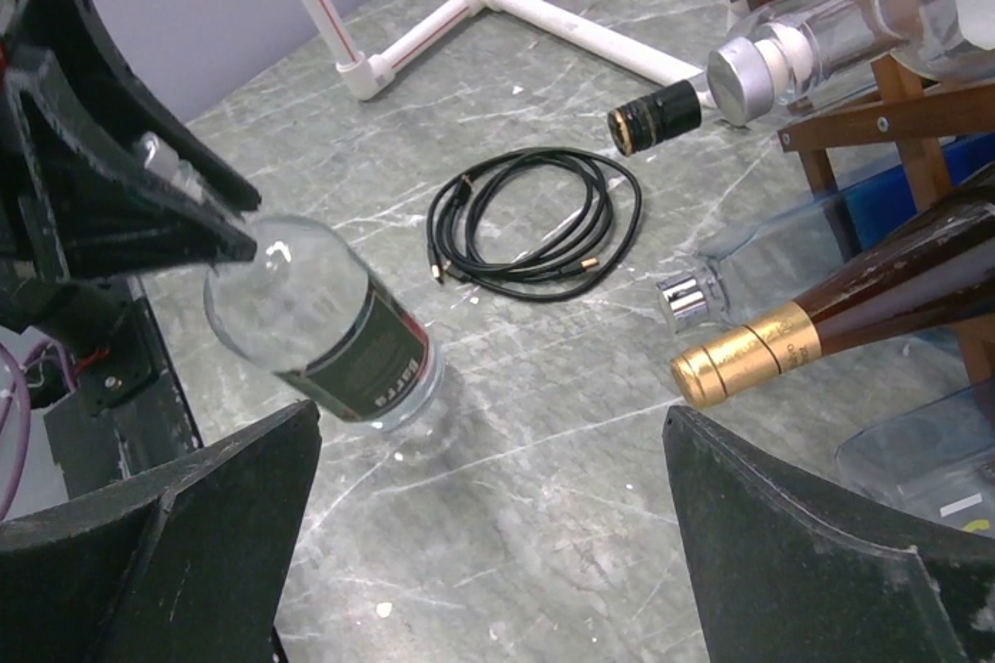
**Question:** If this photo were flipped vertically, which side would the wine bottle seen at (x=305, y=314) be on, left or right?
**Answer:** Left

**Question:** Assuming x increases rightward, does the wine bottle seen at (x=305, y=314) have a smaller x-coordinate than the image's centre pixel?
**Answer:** Yes

